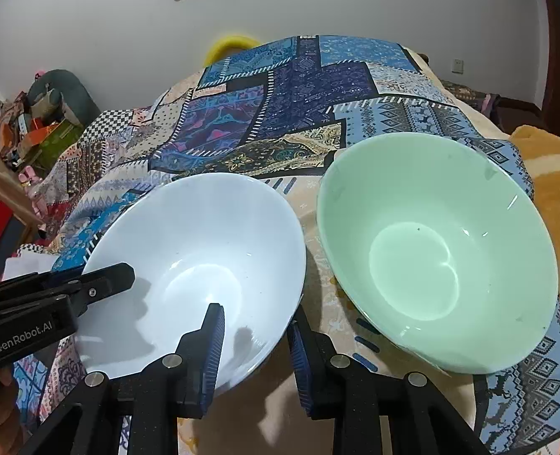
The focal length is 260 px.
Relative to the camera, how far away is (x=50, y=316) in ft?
0.244

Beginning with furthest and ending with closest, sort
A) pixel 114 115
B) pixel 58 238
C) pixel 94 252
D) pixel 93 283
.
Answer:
pixel 114 115, pixel 58 238, pixel 94 252, pixel 93 283

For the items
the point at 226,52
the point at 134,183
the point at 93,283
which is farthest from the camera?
the point at 226,52

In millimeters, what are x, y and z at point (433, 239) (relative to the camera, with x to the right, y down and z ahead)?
(102, 6, 150)

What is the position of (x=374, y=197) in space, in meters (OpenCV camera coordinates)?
(0.059, -0.019, 0.154)

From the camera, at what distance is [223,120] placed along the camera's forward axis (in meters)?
0.440

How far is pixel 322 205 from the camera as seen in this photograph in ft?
0.386

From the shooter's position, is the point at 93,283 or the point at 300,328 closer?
the point at 300,328

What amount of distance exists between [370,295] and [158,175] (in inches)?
14.00

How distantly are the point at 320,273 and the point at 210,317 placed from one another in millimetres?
74

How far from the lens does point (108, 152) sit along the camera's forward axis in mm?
677

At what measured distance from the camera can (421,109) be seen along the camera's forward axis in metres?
0.278

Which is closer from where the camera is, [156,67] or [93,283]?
[93,283]

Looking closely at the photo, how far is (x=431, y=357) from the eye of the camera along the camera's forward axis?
70 millimetres

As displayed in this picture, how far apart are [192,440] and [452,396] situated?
0.136 metres

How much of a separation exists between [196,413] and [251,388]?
6.5 cm

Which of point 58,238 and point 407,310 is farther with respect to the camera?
point 58,238

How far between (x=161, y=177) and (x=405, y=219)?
34.5 cm

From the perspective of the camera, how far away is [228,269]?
16.4cm

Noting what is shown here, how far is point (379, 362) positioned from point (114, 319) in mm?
158

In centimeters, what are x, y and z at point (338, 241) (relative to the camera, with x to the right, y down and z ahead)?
(2.7, 0.6, 11.8)

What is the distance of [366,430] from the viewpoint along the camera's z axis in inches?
1.78

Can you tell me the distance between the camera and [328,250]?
0.102 m
